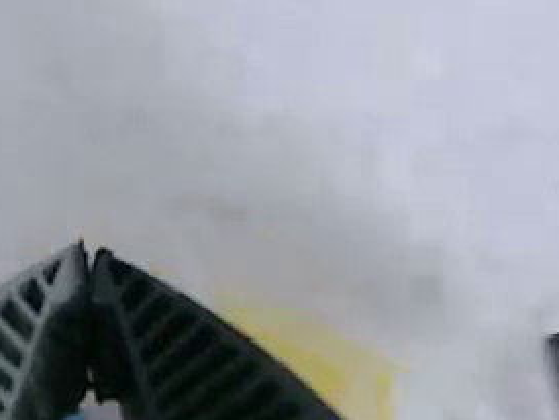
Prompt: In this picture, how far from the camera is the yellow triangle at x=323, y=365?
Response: 21cm

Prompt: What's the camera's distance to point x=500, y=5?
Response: 24cm

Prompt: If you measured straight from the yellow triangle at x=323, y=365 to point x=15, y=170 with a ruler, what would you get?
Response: 8cm

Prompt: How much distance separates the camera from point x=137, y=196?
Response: 21cm

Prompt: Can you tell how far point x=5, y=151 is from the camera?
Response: 20cm

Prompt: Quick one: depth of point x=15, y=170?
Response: 20cm

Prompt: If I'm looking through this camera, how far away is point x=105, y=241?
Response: 20cm

